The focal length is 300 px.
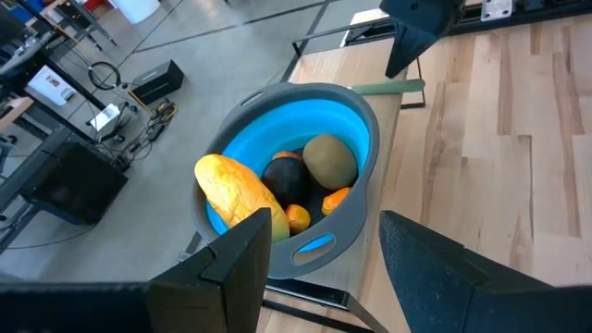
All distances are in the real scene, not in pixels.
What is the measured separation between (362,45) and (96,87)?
138.65 inches

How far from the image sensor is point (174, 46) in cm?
393.4

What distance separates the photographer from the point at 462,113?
504mm

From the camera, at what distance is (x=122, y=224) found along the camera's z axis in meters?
2.140

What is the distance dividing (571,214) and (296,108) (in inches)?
13.84

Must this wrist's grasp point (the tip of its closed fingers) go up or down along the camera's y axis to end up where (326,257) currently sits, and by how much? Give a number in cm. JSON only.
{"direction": "down", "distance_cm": 4.2}

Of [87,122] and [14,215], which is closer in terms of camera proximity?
[14,215]

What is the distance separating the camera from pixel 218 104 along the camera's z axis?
100.85 inches

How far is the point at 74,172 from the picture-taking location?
216.7 centimetres

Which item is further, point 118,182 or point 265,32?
point 265,32

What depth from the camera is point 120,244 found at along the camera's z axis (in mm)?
2012

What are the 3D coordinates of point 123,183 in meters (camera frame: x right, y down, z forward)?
(-1.442, 0.116, 2.448)

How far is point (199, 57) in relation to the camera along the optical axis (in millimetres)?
3354

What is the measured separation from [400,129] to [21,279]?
300.8cm

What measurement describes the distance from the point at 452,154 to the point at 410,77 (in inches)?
8.59

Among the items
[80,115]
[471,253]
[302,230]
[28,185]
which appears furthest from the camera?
[80,115]

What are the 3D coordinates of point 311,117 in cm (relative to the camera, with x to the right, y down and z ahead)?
(1.5, -6.1, 35.0)

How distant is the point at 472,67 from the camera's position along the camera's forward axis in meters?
0.555

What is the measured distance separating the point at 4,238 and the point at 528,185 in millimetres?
3314

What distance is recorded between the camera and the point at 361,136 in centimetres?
29.2

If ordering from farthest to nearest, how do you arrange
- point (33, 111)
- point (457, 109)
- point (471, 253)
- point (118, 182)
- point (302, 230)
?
point (33, 111) > point (118, 182) > point (457, 109) > point (302, 230) > point (471, 253)

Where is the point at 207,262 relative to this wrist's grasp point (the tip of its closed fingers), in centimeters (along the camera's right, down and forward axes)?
(-3.0, 0.2, -4.3)

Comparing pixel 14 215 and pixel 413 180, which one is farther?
pixel 14 215

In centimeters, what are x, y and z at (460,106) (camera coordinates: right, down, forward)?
(27.9, -10.8, 51.4)

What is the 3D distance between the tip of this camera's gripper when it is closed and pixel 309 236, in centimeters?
11.4

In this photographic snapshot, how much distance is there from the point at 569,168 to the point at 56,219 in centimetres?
329.8

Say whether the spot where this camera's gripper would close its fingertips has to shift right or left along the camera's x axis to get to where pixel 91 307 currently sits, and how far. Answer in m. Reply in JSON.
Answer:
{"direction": "left", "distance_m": 0.035}
